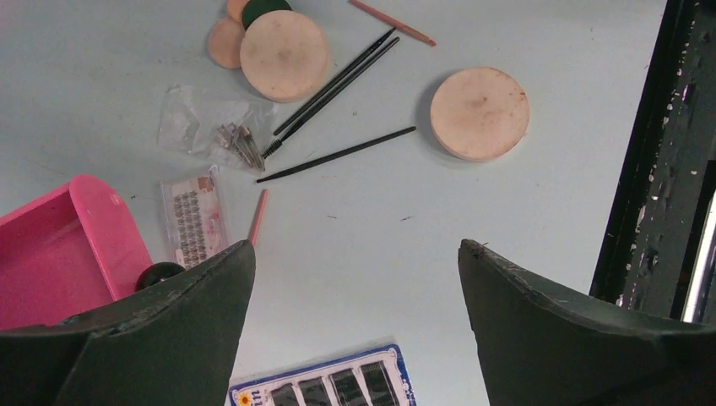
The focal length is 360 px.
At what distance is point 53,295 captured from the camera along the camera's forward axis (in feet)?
0.79

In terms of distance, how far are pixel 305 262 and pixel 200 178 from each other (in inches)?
5.64

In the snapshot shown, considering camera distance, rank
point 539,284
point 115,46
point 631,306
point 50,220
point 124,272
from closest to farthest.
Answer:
point 539,284
point 124,272
point 50,220
point 631,306
point 115,46

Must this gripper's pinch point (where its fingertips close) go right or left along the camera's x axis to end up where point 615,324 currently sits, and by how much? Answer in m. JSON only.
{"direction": "right", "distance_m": 0.047}

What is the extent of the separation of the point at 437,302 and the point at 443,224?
0.07 m

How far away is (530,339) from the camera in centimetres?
8.7

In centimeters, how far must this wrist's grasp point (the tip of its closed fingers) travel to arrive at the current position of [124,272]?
14.7

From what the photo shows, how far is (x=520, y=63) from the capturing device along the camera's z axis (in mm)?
344

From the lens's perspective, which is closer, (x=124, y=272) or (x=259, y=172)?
(x=124, y=272)

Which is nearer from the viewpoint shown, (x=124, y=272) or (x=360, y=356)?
(x=124, y=272)

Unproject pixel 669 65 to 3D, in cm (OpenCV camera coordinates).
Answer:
(27.9, -12.5, 32.5)

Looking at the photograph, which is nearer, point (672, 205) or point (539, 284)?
point (539, 284)

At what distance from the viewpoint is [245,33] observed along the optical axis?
377mm

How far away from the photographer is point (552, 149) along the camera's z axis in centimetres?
33.0

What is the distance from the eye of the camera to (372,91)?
1.187ft

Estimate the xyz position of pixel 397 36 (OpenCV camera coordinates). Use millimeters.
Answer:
(38, -169, 365)

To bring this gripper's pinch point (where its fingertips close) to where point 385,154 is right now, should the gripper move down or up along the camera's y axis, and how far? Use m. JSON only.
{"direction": "up", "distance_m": 0.066}

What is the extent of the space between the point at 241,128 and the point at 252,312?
0.18m

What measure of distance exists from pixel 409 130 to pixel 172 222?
10.19 inches

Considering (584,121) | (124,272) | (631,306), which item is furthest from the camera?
(584,121)

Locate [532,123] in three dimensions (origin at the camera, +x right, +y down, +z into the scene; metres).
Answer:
(0.160, -0.076, 0.335)

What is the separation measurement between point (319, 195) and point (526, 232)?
0.637 feet

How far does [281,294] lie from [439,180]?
18.6cm

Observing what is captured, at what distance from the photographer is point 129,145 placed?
39.5 centimetres

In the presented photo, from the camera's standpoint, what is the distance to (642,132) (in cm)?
32.1

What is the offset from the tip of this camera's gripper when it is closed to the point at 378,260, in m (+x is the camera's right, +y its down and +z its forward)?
(0.019, 0.034, 0.190)

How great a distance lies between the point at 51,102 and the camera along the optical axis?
1.369 feet
